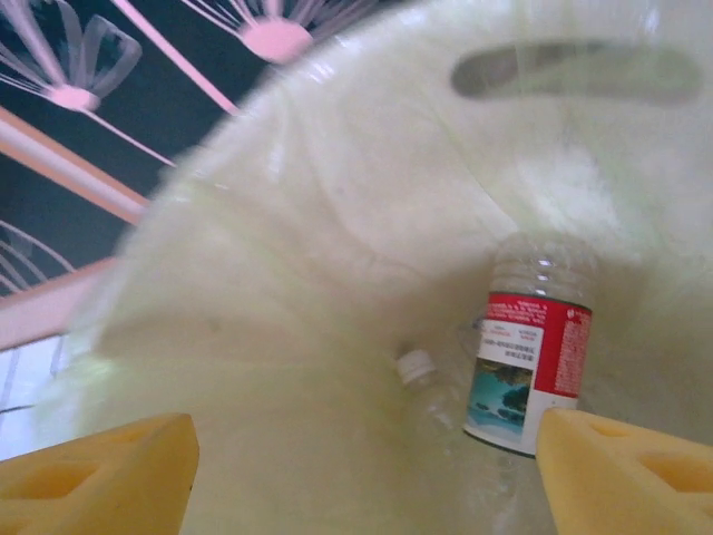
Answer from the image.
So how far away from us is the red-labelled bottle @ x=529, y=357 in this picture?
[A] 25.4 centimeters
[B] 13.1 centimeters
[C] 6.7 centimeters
[A]

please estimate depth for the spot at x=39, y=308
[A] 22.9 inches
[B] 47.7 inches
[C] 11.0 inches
[A]

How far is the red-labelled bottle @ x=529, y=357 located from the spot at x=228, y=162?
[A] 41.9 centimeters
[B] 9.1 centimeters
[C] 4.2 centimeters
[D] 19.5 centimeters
[D]

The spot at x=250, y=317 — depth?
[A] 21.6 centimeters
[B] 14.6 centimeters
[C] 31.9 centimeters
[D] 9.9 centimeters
[A]

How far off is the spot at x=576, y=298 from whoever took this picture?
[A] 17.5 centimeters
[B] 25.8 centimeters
[B]

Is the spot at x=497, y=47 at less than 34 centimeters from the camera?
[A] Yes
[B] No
[A]

